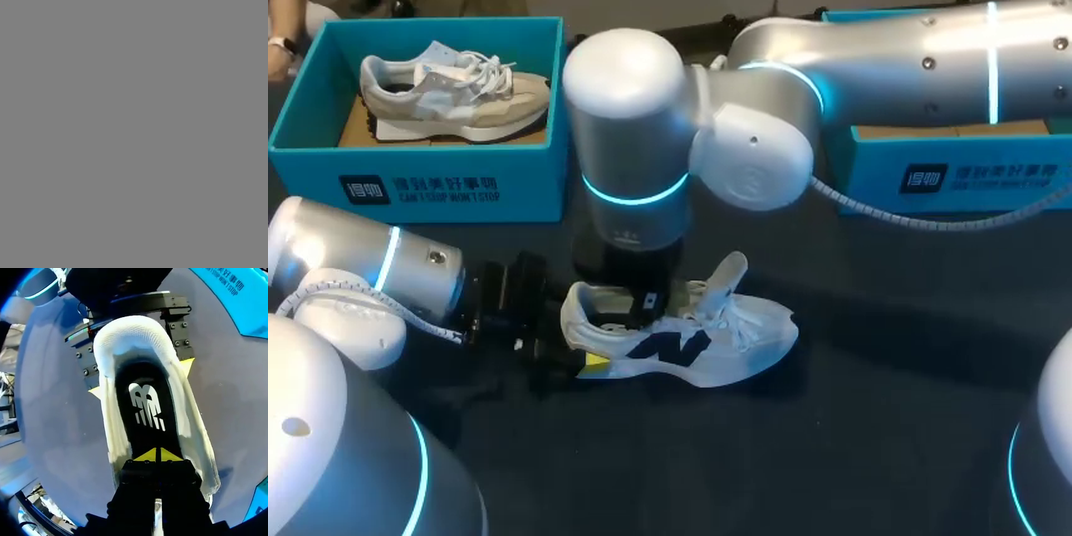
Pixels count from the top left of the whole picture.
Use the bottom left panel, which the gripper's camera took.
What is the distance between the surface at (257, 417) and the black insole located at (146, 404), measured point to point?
22.7 centimetres.

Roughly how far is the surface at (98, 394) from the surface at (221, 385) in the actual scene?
18.0 centimetres.

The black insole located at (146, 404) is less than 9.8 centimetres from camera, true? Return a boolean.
False

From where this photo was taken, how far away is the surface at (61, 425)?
19.3 centimetres.

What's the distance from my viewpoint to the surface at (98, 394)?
12.4 centimetres.

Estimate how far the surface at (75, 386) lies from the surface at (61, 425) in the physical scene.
8.0 centimetres.

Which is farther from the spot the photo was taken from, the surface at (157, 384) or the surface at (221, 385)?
The surface at (221, 385).

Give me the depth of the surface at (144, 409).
12.9 centimetres.

